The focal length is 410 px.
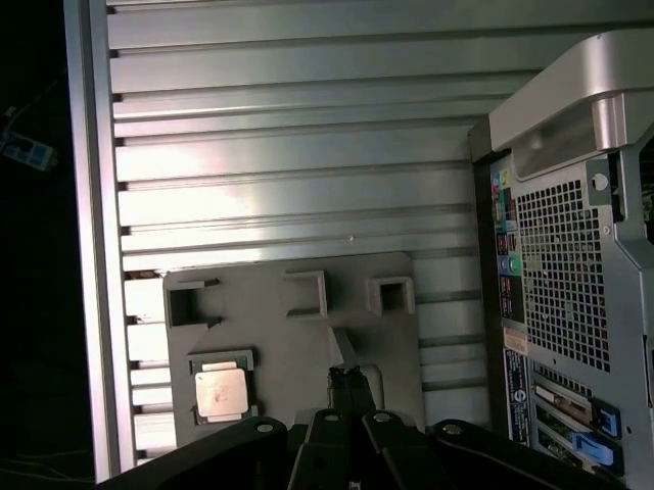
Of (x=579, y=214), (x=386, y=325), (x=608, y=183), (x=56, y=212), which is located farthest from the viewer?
(x=56, y=212)

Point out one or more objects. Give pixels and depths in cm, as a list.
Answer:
- grey plate (297, 347): 35.4 cm
- cpu (221, 393): 33.8 cm

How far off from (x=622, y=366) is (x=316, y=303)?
21.9cm

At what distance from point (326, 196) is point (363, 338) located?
0.426ft

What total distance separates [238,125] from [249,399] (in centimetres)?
23.9

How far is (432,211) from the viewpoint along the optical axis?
364 mm

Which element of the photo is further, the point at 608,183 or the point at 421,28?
the point at 421,28

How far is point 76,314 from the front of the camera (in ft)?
3.835

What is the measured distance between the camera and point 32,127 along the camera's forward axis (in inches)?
45.77

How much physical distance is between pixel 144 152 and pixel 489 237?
0.312 meters

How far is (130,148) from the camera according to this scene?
0.359 m

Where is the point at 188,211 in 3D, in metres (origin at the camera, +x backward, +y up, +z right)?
(-0.359, 0.036, -0.121)

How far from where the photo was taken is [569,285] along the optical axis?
25.7 cm

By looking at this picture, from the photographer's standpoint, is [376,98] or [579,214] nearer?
[579,214]

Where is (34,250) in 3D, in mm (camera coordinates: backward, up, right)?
(-1168, 6, -848)

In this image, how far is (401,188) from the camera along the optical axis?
0.363 meters

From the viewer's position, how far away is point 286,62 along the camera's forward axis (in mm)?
361

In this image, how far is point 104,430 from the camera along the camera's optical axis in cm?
35.3
